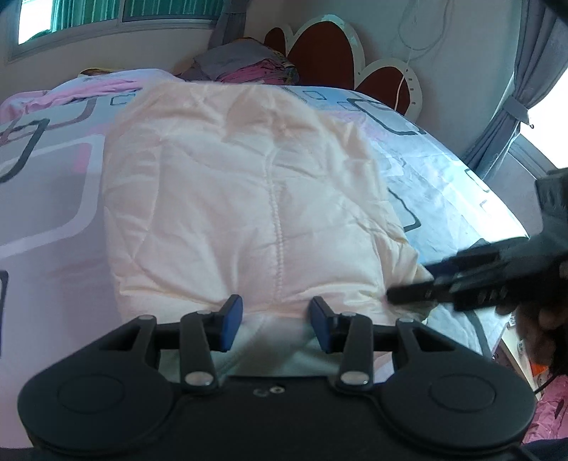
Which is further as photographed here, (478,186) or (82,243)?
(478,186)

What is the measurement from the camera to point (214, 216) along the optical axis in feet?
0.510

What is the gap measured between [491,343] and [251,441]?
1.216ft

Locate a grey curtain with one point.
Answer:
(511, 106)

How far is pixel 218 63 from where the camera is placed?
4.296ft

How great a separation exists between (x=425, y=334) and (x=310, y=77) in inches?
67.09

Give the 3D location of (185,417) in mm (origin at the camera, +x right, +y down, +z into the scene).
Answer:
(-21, 39, 46)

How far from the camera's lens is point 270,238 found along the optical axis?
0.158 m

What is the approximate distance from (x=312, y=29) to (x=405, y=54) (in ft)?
2.231

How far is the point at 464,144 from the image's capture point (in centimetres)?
88.3

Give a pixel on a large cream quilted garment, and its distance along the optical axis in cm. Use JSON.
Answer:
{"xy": [249, 198], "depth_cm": 16.4}

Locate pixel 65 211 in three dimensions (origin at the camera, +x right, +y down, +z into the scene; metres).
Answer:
(-0.242, -0.035, 0.220)

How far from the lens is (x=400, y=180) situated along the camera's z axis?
0.441 meters

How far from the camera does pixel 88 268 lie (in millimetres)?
189

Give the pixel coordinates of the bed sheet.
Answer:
(53,184)

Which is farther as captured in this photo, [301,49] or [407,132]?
[301,49]

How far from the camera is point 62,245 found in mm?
192

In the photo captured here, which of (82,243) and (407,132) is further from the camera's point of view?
(407,132)

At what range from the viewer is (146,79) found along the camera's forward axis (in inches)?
24.56

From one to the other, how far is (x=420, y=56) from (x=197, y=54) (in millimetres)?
1512
